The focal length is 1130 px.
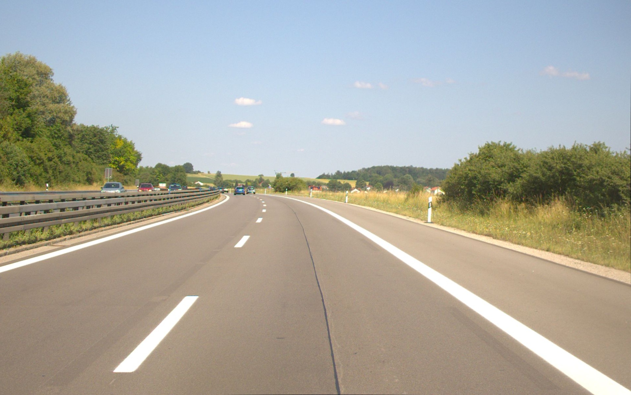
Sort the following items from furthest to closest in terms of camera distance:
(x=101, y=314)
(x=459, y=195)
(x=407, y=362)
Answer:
(x=459, y=195), (x=101, y=314), (x=407, y=362)

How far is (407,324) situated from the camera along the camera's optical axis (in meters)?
12.2

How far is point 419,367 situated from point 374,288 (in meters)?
6.81

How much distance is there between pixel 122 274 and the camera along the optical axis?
18444mm

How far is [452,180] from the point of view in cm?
6712

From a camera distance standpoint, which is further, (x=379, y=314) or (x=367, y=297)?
(x=367, y=297)

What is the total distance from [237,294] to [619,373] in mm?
7030

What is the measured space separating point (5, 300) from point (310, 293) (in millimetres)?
4049

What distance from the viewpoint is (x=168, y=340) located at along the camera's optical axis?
35.3 feet

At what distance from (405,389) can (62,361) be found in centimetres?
306

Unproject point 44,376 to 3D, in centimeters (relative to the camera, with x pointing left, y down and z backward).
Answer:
(210, 141, -880)

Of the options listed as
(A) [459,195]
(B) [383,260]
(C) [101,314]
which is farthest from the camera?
(A) [459,195]

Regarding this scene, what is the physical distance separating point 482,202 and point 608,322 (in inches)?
1558

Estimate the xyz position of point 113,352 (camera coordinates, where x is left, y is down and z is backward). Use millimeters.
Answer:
(1768, 1399, -9978)

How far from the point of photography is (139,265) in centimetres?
2011

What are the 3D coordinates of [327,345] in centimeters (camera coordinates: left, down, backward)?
(-13, 143, -1064)

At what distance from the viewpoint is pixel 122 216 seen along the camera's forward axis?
39.6m

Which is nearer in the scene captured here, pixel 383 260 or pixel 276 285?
pixel 276 285

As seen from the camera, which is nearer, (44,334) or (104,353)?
(104,353)

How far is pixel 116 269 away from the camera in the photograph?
19.2 metres

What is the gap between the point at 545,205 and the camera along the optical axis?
41776 mm

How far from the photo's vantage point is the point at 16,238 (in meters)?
24.5

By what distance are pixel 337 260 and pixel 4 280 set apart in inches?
290
